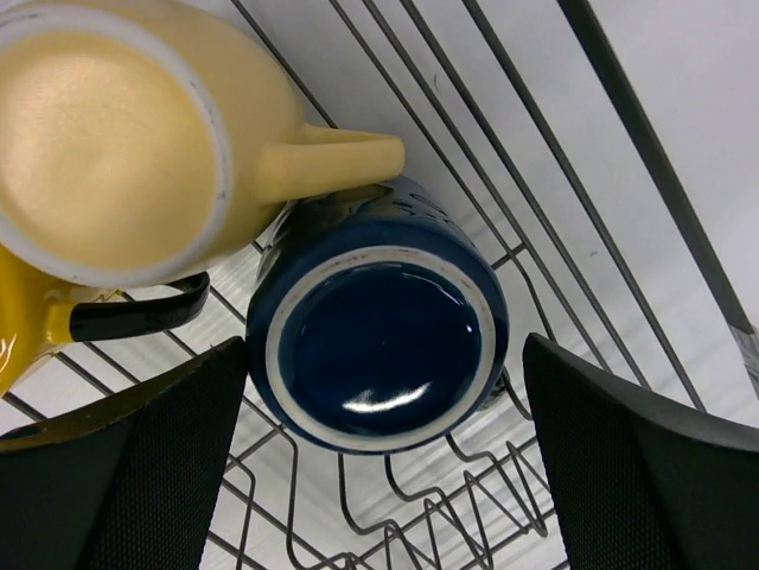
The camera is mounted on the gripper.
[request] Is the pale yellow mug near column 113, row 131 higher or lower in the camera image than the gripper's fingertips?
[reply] The pale yellow mug near column 113, row 131 is higher in the camera image.
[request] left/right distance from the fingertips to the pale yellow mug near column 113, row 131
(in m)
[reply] My estimate is 0.054 m left.
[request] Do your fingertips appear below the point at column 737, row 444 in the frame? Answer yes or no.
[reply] No.
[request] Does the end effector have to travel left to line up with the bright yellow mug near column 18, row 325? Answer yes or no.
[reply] yes
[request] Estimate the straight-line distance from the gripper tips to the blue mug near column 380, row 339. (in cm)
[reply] Close to 1.0 cm.
